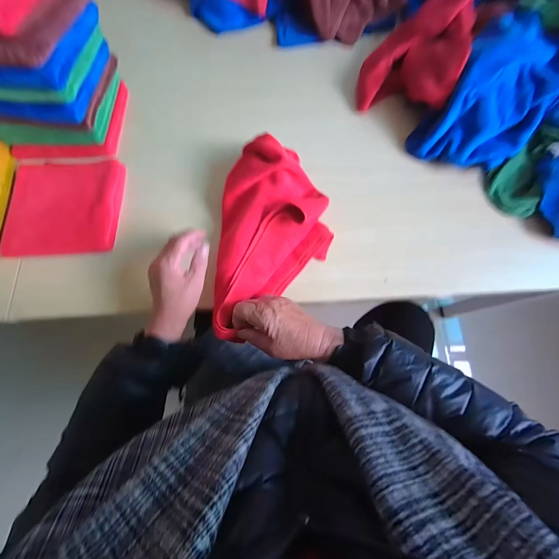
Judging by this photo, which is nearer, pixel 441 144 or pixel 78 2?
pixel 78 2

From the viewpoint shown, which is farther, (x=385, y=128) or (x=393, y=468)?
(x=385, y=128)

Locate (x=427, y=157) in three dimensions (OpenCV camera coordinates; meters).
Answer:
(0.268, -0.222, 0.488)

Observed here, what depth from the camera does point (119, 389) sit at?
1.065 ft

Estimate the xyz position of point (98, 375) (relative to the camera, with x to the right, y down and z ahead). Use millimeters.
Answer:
(-218, 115, 322)

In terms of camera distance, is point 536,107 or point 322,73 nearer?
point 536,107

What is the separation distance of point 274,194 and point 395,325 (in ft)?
1.34

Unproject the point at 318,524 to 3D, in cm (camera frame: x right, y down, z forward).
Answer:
(2.2, 13.6, 15.6)

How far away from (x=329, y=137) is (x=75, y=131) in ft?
1.51

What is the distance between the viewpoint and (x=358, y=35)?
589 millimetres

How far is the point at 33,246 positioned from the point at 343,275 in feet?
1.97

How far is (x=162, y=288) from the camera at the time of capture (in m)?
0.33

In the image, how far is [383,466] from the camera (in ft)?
0.56

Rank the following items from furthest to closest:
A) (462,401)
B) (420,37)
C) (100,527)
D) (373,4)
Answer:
(373,4) → (420,37) → (462,401) → (100,527)

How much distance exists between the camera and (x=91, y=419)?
0.31m

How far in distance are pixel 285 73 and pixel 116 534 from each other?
0.75 m

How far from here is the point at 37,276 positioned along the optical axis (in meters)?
0.43

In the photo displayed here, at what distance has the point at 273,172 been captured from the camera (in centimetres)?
40.5

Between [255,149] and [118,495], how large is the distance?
0.42m

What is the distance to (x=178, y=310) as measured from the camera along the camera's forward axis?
341 mm

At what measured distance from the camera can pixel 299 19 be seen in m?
0.58

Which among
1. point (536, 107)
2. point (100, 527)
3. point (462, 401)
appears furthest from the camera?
point (536, 107)

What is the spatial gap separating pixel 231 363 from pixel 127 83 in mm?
603
